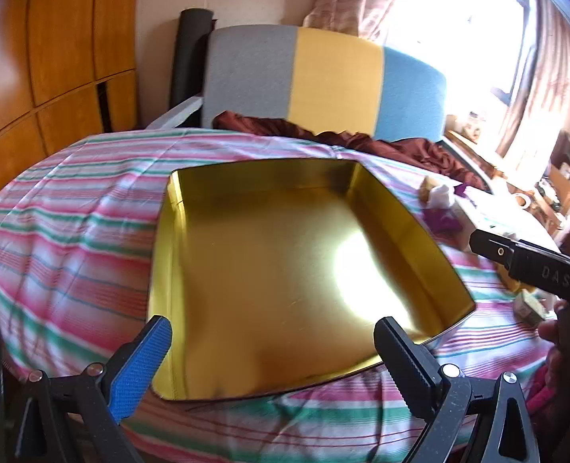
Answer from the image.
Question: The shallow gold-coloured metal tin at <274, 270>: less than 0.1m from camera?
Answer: No.

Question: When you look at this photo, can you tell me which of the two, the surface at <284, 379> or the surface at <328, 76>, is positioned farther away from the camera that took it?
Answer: The surface at <328, 76> is further.

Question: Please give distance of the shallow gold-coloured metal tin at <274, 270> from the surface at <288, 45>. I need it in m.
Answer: Looks like 0.993m.

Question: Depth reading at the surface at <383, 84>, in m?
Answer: Roughly 0.866m from the viewpoint.

